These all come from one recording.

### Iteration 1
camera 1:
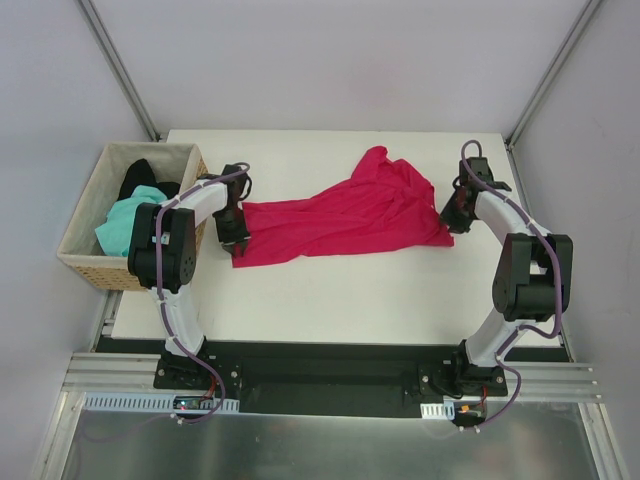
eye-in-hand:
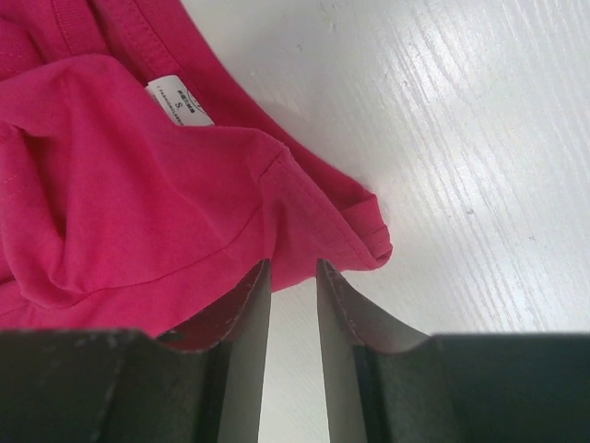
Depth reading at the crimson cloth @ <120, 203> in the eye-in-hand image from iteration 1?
about 7.3 inches
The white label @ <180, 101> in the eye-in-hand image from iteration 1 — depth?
about 5.9 inches

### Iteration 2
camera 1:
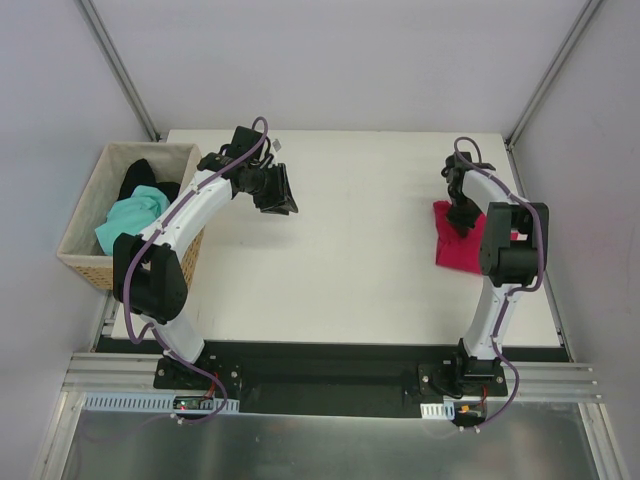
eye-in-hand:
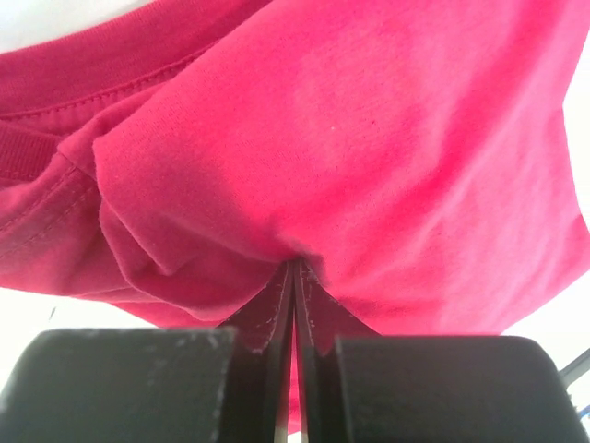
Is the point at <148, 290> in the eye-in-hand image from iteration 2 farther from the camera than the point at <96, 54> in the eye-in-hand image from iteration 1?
no
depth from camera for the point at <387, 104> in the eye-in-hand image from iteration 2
about 4.6 inches
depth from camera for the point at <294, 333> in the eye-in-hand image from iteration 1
about 9.0 inches
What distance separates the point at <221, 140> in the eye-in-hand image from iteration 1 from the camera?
about 6.1 inches
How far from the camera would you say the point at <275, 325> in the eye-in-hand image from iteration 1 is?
about 9.0 inches
